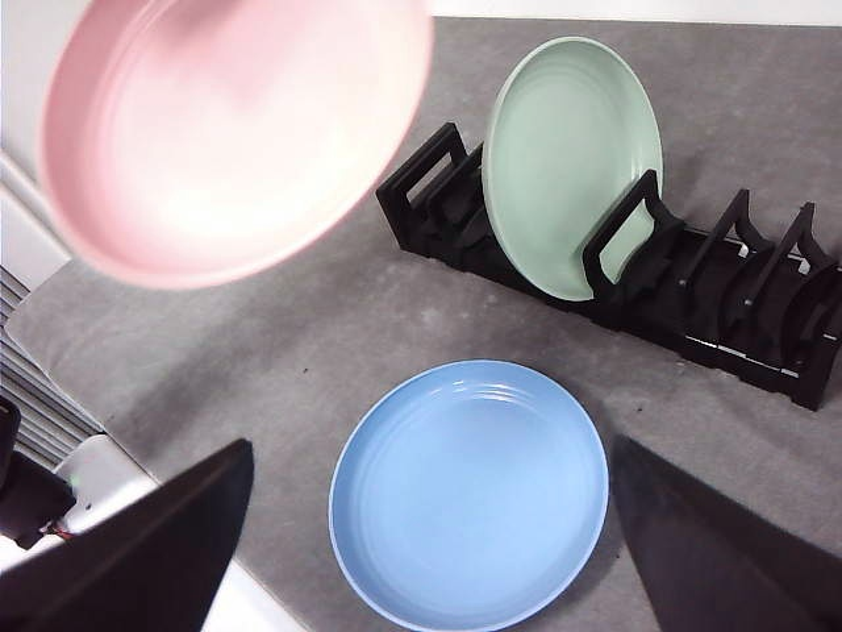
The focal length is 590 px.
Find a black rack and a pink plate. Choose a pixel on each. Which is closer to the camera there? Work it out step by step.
Black rack: pixel (737, 331), depth ≈ 42.6 cm
Pink plate: pixel (225, 132), depth ≈ 32.2 cm
Comparison: 32.2 < 42.6
Answer: pink plate
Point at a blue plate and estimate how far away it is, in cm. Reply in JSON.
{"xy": [467, 489], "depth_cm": 42.8}
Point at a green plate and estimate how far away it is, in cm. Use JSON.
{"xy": [572, 158], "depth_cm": 48.0}
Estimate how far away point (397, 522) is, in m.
0.426
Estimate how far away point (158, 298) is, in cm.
71.5
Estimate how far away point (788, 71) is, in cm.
62.3
